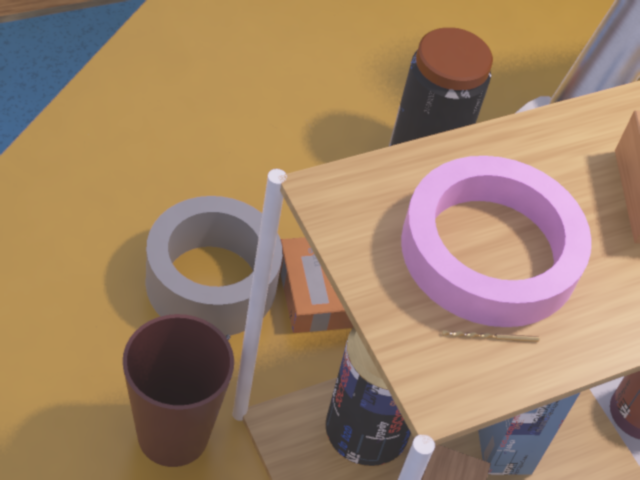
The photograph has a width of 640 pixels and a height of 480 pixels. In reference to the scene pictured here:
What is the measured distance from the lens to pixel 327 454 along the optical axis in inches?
36.48

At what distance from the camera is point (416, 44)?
1231 millimetres

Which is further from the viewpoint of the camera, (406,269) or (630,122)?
(630,122)

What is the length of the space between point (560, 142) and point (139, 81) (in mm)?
508

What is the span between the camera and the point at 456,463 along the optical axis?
886mm

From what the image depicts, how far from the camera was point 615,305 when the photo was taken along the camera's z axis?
0.69m

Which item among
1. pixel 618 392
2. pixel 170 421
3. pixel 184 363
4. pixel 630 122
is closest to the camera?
pixel 630 122

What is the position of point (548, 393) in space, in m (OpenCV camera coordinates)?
(0.123, 0.083, 0.652)

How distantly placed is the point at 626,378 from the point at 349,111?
37.5 centimetres

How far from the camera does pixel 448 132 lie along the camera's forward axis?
0.76 m

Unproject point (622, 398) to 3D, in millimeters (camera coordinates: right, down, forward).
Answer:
(242, 127, 969)

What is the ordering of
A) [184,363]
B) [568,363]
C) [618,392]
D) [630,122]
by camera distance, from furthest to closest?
[618,392]
[184,363]
[630,122]
[568,363]

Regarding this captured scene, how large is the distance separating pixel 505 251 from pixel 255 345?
0.23 m

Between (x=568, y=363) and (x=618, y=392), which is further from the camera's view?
(x=618, y=392)

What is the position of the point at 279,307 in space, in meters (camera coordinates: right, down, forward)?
(-0.034, 0.057, 1.013)

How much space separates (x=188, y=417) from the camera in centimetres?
83.4

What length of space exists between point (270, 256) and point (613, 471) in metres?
0.36

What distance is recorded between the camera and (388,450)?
90.5 centimetres

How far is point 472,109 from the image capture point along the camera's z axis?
1025 mm

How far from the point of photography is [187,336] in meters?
0.88

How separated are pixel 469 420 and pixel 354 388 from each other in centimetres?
22.3

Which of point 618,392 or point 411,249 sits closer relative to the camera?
point 411,249

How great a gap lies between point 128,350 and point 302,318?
18.4cm
